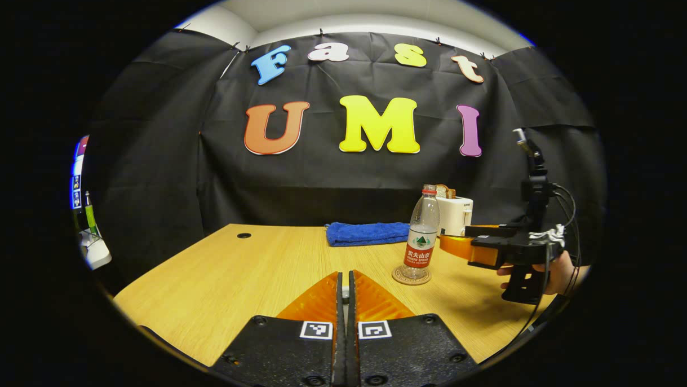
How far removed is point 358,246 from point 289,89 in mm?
834

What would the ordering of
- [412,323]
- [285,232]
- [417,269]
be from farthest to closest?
[285,232] > [417,269] > [412,323]

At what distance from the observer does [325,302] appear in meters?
0.094

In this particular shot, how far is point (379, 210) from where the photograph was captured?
28.15 inches

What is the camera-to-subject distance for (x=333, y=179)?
2.295 ft

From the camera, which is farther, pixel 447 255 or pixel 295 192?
pixel 295 192

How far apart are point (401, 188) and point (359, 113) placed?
0.400 meters

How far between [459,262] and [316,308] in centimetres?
43.8

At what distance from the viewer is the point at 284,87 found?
701mm

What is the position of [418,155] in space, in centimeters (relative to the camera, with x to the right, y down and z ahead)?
(31.4, -18.4, 69.6)

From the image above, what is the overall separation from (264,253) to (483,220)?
3.087 feet

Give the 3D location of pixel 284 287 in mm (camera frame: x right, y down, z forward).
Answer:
(-113, 201, 282)

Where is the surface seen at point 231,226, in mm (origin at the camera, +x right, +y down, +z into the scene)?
(-475, 153, 642)

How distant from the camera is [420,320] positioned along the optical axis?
6.2 centimetres

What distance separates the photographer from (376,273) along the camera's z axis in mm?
352

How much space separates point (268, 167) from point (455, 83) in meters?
1.115

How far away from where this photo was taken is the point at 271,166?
27.58 inches

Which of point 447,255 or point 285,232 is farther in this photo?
point 285,232

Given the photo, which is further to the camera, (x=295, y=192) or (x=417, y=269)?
(x=295, y=192)

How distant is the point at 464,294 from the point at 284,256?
0.432m

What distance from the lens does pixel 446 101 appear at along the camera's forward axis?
680 millimetres

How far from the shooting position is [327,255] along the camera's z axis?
1.466ft

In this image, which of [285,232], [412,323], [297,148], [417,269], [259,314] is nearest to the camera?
[412,323]
